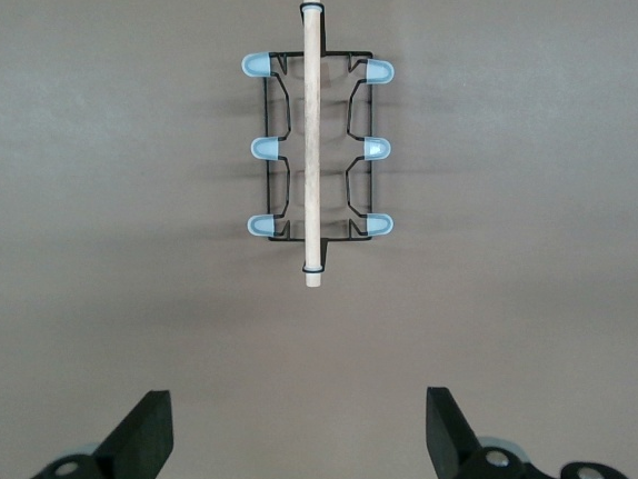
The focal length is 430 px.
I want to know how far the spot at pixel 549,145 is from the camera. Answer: ~0.523 m
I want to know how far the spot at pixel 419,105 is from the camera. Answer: ~0.520 m
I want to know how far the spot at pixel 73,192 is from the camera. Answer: ~0.555 m
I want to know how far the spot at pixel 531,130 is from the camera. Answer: ~0.521 m
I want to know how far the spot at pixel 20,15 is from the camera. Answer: ~0.518 m
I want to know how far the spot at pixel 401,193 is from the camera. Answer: ~0.541 m
